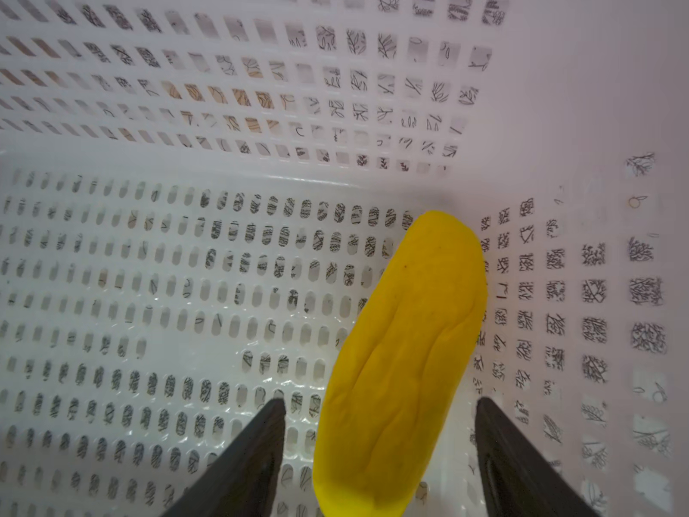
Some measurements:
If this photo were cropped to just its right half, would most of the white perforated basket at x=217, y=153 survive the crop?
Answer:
No.
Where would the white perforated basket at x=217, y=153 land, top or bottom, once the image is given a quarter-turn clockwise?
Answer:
Top.
